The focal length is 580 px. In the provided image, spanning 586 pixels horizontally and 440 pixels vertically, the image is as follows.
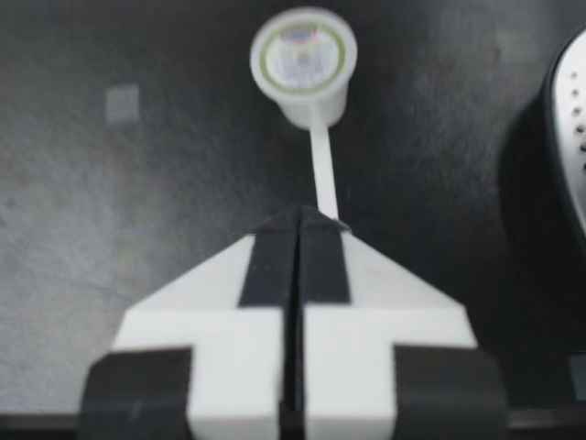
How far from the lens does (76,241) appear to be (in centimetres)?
30.3

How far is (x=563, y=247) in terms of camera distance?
10.70 inches

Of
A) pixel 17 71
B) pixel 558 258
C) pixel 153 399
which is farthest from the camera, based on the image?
pixel 17 71

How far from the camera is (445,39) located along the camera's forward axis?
31.2cm

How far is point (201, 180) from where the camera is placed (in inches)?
11.99

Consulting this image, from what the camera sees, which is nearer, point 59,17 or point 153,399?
point 153,399

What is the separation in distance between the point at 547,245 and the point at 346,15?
163mm

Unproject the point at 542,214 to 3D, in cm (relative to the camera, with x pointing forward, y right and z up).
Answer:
(27.8, 12.0, 0.7)

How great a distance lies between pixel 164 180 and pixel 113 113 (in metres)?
0.053

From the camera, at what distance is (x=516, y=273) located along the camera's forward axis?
27.1 centimetres

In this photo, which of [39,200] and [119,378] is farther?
[39,200]

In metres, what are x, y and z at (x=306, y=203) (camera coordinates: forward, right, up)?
(0.293, 0.008, 0.012)

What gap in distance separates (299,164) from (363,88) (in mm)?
54

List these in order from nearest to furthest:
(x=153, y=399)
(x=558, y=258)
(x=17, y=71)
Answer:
(x=153, y=399) → (x=558, y=258) → (x=17, y=71)

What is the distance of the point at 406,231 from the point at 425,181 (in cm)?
2.8

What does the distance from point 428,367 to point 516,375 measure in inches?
8.60

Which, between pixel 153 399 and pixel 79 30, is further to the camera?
pixel 79 30

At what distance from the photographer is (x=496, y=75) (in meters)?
0.302

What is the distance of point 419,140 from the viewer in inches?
11.66

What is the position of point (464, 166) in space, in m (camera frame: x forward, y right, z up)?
(0.289, 0.086, 0.031)

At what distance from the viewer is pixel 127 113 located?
32.3cm

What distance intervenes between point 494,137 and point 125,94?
0.200 meters

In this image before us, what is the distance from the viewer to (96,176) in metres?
0.313
